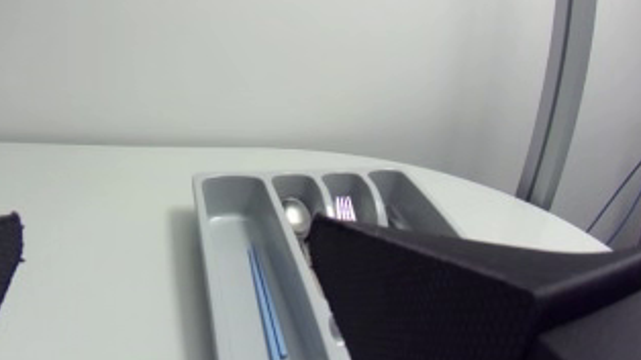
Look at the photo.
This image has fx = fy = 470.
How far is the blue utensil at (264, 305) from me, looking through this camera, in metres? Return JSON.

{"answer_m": 0.435}

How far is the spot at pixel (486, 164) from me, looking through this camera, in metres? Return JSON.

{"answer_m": 0.971}

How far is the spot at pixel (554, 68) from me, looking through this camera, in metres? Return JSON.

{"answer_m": 0.653}

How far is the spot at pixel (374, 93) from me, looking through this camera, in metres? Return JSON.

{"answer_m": 0.823}

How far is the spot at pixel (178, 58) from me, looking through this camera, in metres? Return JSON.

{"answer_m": 0.697}

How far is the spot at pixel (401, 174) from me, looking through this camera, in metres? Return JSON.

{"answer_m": 0.621}

